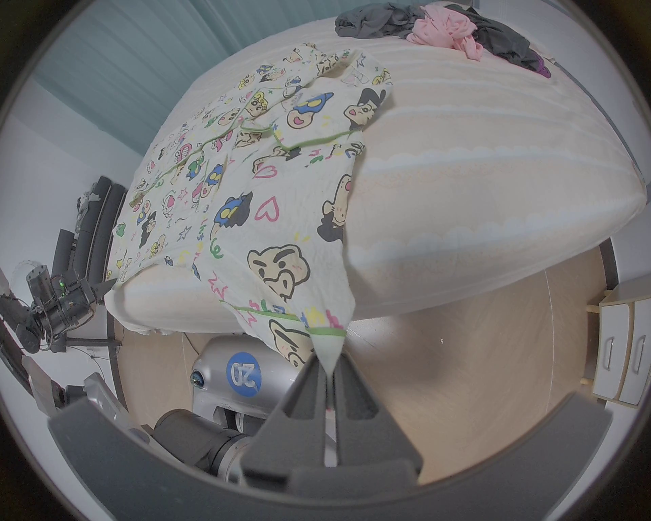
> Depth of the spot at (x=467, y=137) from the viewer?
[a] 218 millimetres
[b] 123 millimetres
b
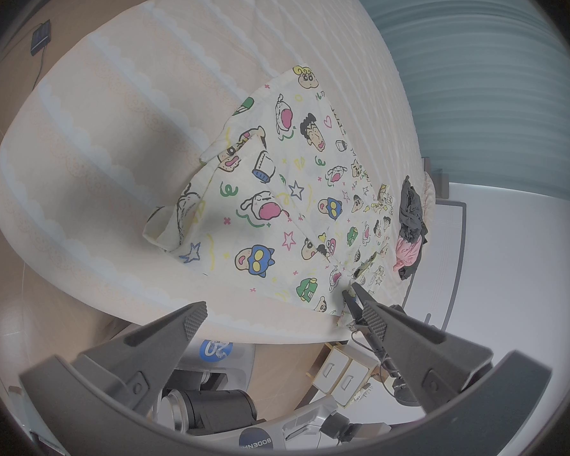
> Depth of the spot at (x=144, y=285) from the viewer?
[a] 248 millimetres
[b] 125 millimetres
b
